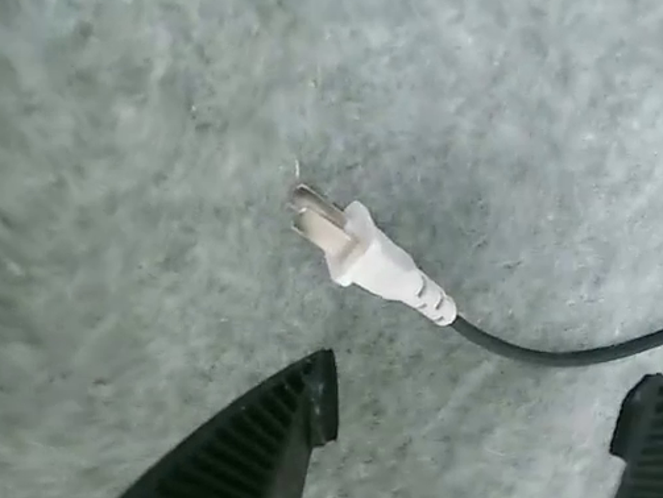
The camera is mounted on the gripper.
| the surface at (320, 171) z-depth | 15 cm |
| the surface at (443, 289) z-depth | 17 cm |
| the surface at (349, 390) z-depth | 19 cm |
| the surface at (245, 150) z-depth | 14 cm |
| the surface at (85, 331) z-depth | 16 cm |
